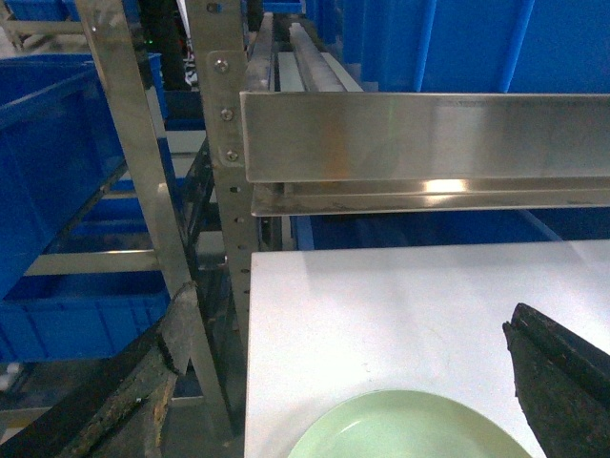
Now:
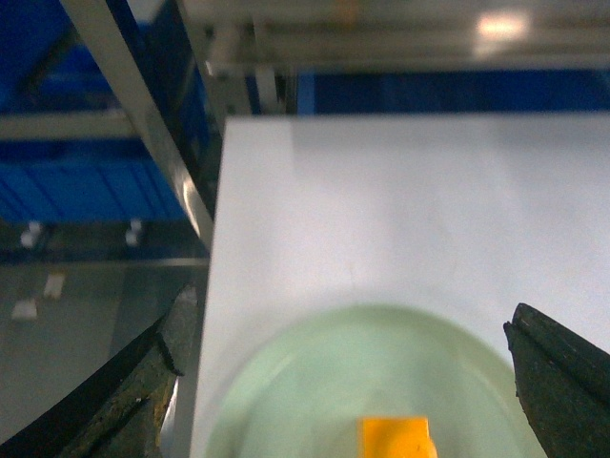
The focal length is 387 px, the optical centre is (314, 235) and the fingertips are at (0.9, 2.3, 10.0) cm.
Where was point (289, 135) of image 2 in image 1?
[303, 264]
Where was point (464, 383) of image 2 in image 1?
[475, 457]
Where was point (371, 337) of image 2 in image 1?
[391, 420]
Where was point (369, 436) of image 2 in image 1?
out of view
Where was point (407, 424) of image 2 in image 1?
out of view
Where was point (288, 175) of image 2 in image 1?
[306, 294]
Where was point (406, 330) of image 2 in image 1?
[419, 413]
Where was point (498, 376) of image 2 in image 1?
[501, 448]
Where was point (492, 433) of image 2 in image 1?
out of view
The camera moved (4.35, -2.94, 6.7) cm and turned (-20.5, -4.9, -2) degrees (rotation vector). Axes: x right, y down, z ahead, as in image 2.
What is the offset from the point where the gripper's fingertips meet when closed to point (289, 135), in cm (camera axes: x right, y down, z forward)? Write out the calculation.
Match in image 1: (303, 264)
Lens distortion: small
With the camera's turn undone = (303, 264) rotated by (20.5, 4.9, 2) degrees = (338, 123)
Shift in x = 338 - 289 = 49 px
Pixels from centre = 338 - 314 = 24 px
Depth = (focal length * move right - pixels from centre * move ahead) / shift = (387 * 4.35 - 24 * 6.7) / 49 = (1683.45 - 160.8) / 49 = 1522.65 / 49 = 31.1 cm
Right of the camera = (x - centre x) * depth / focal length = (289 - 314) * 31.1 / 387 = -2.0 cm
Down from the camera = (y - centre y) * depth / focal length = (135 - 235) * 31.1 / 387 = -8.0 cm
Offset = (right, down, depth) - fingertips = (-2.0, -8.0, 31.1) - (0.9, 2.3, 10.0) = (-2.9, -10.3, 21.1) cm
Would the fingertips close on that exact spot? no
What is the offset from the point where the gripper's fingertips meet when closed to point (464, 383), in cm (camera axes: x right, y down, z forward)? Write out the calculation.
Match in image 1: (475, 457)
Lens distortion: small
With the camera's turn undone = (475, 457) rotated by (20.5, 4.9, 2) degrees = (487, 308)
Shift in y = 308 - 383 = -75 px
Pixels from centre = 308 - 235 = 73 px
Depth = (focal length * move down - pixels from centre * move ahead) / shift = (387 * (-2.94) - 73 * 6.7) / (-75) = (-1137.78 - 489.1) / (-75) = -1626.88 / (-75) = 21.7 cm
Right of the camera = (x - centre x) * depth / focal length = (464 - 314) * 21.7 / 387 = 8.4 cm
Down from the camera = (y - centre y) * depth / focal length = (383 - 235) * 21.7 / 387 = 8.3 cm
Offset = (right, down, depth) - fingertips = (8.4, 8.3, 21.7) - (0.9, 2.3, 10.0) = (7.5, 6.0, 11.7) cm
Would the fingertips close on that exact spot? no
